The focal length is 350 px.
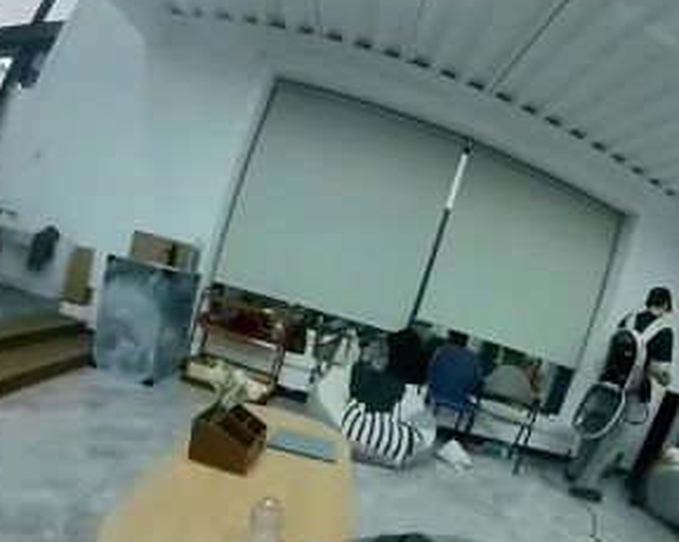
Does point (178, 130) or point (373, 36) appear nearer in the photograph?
point (373, 36)

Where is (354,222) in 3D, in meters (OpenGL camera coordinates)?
(0.119, 0.388, -2.886)

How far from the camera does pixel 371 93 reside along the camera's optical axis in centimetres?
278.4

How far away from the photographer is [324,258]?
2.878m

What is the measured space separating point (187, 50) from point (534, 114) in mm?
2840

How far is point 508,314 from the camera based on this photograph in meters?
2.777

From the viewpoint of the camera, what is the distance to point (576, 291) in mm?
2767

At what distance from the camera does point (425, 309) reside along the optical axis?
2809mm

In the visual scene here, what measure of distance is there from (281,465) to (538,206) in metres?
2.918

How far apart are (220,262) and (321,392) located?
139.2 centimetres

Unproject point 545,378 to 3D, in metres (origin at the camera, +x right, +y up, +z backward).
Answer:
(1.864, -0.916, -2.779)

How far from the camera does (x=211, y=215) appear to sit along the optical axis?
108.35 inches

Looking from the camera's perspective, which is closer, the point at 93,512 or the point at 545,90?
the point at 93,512

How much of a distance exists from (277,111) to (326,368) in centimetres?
212.9

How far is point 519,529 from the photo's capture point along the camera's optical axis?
1399 mm

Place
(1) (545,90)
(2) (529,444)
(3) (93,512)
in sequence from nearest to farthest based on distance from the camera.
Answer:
(3) (93,512) → (1) (545,90) → (2) (529,444)

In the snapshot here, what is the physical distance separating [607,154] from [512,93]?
998 millimetres

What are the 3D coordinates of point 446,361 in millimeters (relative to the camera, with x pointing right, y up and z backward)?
(826, -687, -2591)

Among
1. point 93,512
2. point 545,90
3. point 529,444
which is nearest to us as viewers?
point 93,512

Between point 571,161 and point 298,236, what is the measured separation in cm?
230.1

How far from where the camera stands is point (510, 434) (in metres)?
2.554

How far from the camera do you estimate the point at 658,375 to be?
1.705 meters

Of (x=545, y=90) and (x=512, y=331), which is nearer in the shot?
(x=545, y=90)
